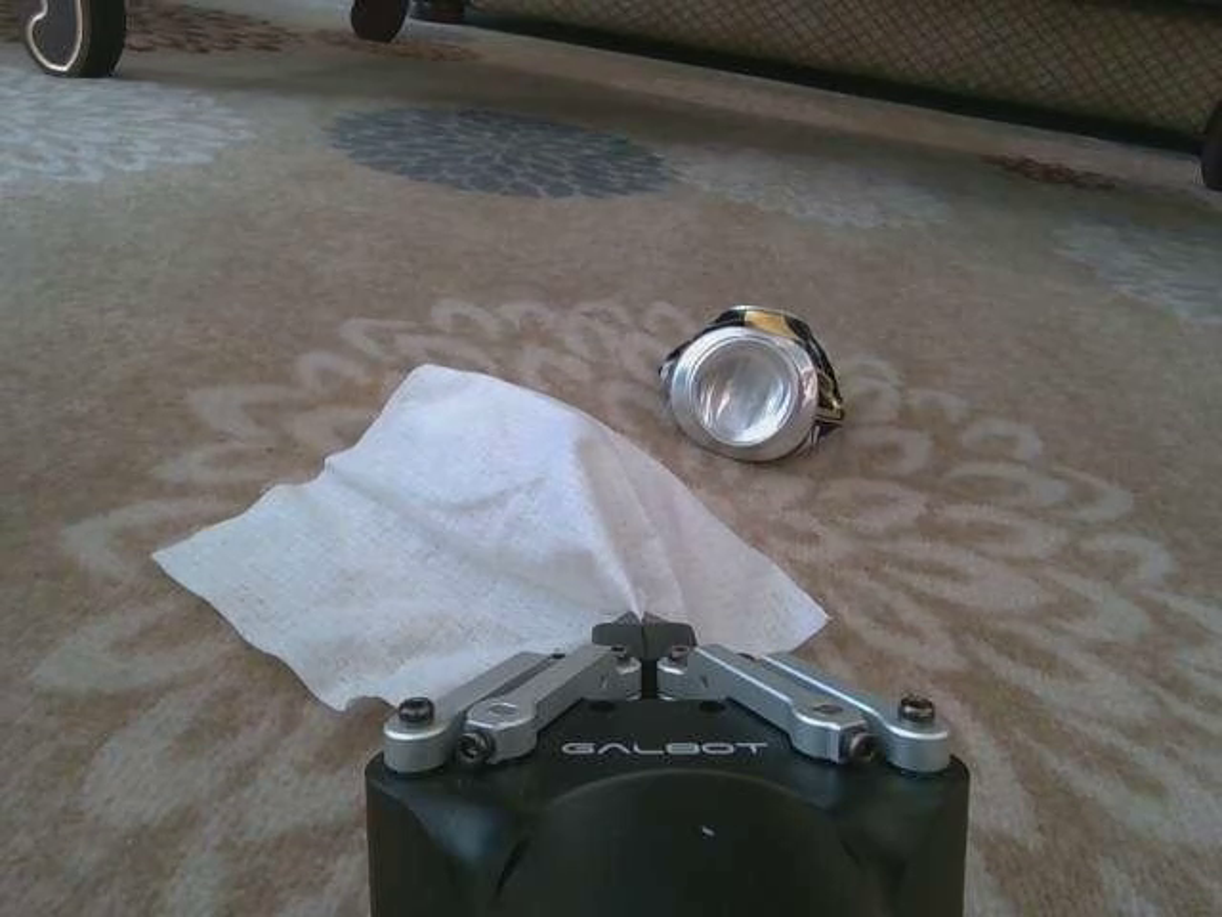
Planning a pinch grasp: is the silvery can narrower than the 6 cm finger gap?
No

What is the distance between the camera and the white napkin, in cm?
25.9 cm

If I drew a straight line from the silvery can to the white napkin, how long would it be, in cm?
14.8 cm

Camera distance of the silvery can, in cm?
33.9 cm

